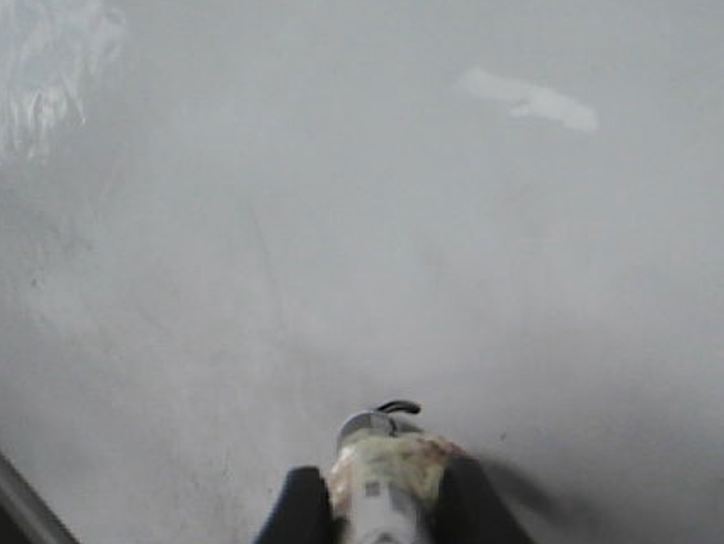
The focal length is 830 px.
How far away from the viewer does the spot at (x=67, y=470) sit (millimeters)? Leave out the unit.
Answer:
299
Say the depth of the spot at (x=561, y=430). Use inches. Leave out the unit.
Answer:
7.2
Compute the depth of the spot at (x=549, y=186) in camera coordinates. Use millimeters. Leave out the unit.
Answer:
190
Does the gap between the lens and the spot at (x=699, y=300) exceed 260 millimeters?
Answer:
no
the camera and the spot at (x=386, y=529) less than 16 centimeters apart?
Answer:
yes
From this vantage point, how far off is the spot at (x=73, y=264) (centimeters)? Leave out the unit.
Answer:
27.7
